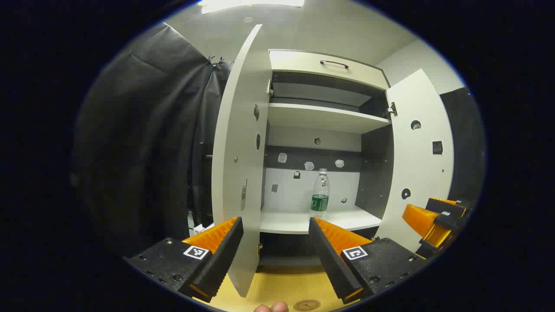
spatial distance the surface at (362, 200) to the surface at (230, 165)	66.8 centimeters
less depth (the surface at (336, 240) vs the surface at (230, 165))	The surface at (336, 240)
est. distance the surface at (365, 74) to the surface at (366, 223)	68.5 centimeters
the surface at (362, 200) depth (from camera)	56.2 centimeters
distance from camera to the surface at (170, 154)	53.8 centimeters
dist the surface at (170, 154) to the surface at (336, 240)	74.0 centimeters
